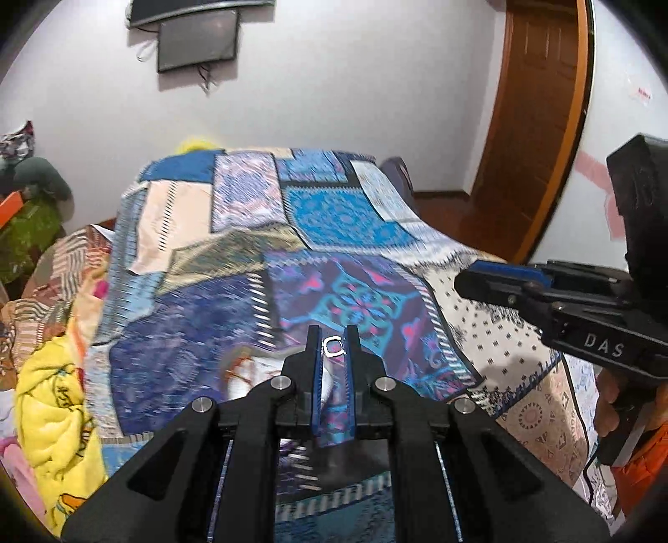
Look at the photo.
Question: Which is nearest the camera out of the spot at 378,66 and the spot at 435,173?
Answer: the spot at 378,66

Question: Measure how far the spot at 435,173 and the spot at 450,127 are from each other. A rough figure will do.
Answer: 0.4 meters

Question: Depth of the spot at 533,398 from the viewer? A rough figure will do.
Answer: 0.2 meters

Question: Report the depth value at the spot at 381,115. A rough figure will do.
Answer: 1.4 meters

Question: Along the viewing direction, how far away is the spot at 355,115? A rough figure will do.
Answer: 1.3 meters

